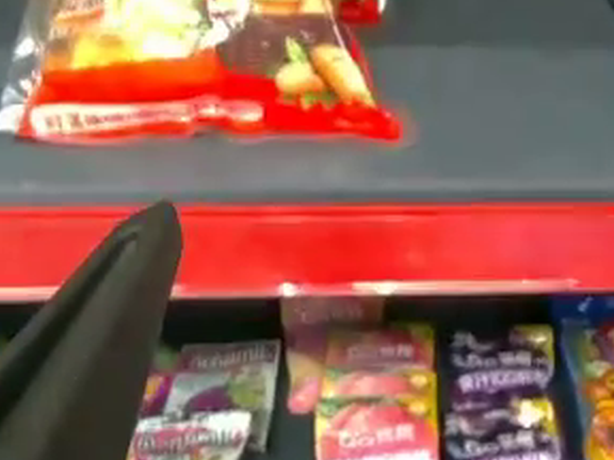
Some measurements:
1. Of pixel (122, 56) and pixel (519, 454), which is a longer way from the camera? Tell me briefly.
Of the pair pixel (122, 56) and pixel (519, 454), the one farther out is pixel (519, 454).
2. Report the point-to-point distance between pixel (544, 224) and pixel (446, 43). Tell me briefly.
The vector from pixel (544, 224) to pixel (446, 43) has a length of 15.8 centimeters.
3. does the camera sit more than 10 centimeters from pixel (107, 69)
yes
